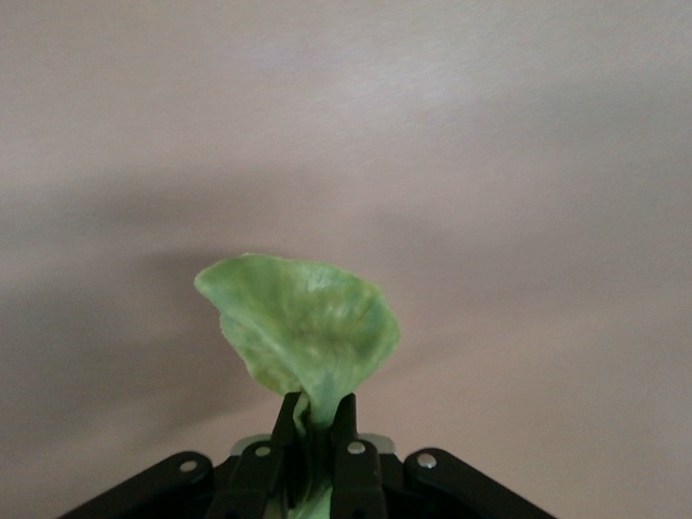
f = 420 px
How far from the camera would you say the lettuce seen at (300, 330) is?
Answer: approximately 14.1 cm
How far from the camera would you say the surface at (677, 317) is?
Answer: approximately 30.2 cm
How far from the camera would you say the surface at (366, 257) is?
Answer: approximately 24.8 cm
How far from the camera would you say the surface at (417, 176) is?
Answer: approximately 24.0 cm
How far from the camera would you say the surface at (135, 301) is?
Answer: approximately 23.2 cm
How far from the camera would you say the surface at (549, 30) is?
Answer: approximately 23.0 cm
